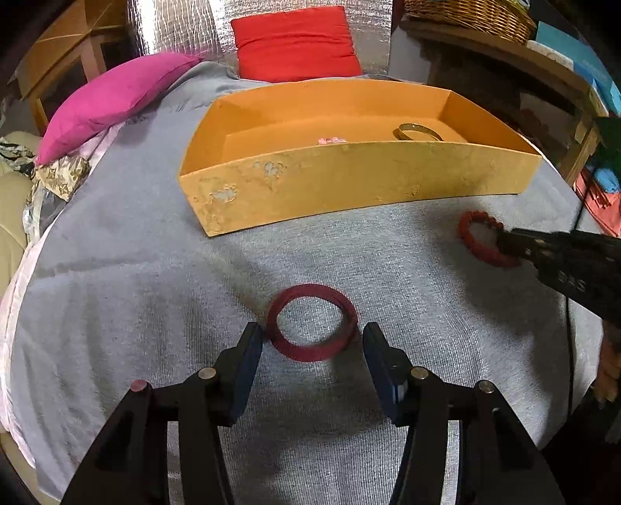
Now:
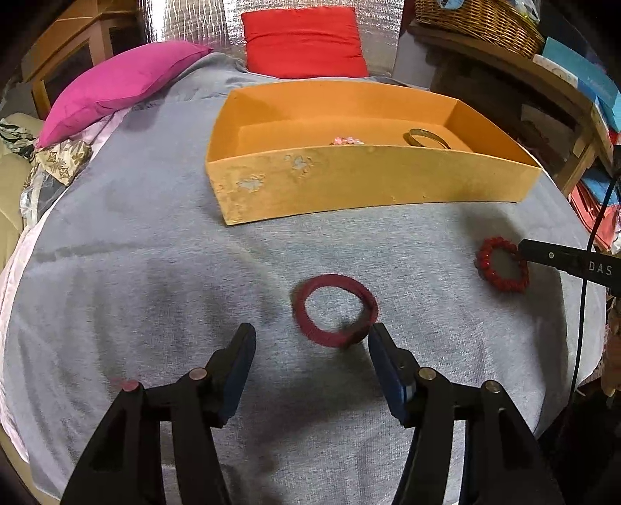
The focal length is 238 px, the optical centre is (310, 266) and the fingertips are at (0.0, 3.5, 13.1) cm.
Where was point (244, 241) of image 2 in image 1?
[224, 252]
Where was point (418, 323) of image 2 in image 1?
[403, 333]
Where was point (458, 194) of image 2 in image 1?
[451, 189]
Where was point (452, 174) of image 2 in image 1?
[443, 167]
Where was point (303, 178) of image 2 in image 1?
[277, 184]
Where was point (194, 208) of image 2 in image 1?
[179, 220]
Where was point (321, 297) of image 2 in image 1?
[297, 308]
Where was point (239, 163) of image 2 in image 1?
[209, 175]
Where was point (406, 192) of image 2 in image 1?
[393, 191]
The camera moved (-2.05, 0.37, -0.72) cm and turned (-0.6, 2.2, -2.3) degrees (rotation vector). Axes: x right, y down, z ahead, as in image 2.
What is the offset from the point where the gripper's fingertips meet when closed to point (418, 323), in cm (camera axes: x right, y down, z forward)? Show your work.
Match in image 1: (403, 333)
Lens distortion: too large to triangulate
Depth: about 13.8 cm
Right of the camera: about 6.9 cm
Down from the camera: about 3.6 cm
Offset = (right, down, depth) - fingertips = (6.9, 3.6, 13.8) - (0.0, 3.5, 13.1) = (6.9, 0.1, 0.7) cm
If I closed now, would that point be between the fingertips? no
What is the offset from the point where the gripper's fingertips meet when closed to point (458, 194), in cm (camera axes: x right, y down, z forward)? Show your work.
Match in image 1: (451, 189)
Lens distortion: too large to triangulate
Depth: about 19.1 cm
Right of the camera: about 14.4 cm
Down from the camera: about -7.0 cm
Offset = (right, down, depth) - fingertips = (14.4, -7.0, 19.1) - (0.0, 3.5, 13.1) = (14.4, -10.5, 6.0) cm
If I closed now, would that point be between the fingertips? no
